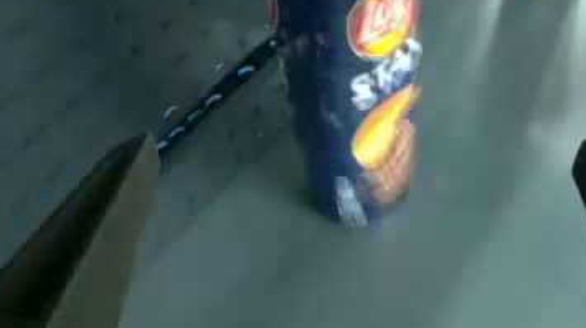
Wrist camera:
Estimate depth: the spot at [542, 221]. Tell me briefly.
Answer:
Somewhere near 33.1 cm.
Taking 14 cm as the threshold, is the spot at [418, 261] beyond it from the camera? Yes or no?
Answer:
Yes.
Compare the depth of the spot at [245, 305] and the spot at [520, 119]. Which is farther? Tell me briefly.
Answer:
The spot at [520, 119] is further away.
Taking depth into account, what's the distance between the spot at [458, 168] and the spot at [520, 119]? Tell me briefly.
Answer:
Close to 6.8 cm.
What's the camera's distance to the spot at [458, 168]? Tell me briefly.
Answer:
Depth: 37.0 cm.
